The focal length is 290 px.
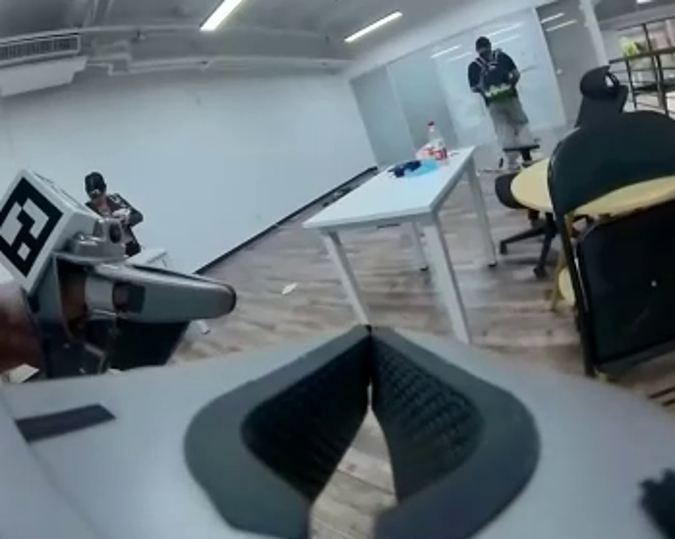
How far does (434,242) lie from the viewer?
1.003 meters

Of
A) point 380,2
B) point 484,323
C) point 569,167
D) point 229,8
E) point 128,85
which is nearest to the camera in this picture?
point 569,167

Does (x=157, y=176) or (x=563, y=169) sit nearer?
(x=563, y=169)

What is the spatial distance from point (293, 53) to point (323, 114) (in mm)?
1425

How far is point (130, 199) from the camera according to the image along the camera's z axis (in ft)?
10.704

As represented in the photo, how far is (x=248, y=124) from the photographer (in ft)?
14.169

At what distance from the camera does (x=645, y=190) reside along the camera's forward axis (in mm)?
461

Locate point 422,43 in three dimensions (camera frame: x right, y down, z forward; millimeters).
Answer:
(1643, -4438, 4410)

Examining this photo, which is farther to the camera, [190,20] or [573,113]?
[573,113]

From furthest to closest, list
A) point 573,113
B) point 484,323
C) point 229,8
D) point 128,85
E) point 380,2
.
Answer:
1. point 380,2
2. point 573,113
3. point 128,85
4. point 229,8
5. point 484,323

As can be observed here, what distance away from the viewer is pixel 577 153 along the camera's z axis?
20.74 inches

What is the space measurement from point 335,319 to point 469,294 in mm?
861

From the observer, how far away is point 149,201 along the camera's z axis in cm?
343.3

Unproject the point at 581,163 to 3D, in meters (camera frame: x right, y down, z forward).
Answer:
(0.596, -0.224, 0.529)

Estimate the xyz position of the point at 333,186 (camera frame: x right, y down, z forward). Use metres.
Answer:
(-0.099, -1.652, 5.689)

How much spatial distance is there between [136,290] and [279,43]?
5791 mm

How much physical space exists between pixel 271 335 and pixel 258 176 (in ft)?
10.475

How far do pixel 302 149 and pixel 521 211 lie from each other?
4128mm

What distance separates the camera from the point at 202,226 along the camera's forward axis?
3964 mm

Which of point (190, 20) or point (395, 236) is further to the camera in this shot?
point (190, 20)

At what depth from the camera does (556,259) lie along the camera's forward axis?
1461 millimetres

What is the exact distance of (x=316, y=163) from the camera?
5.345 meters

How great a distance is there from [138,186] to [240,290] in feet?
6.486
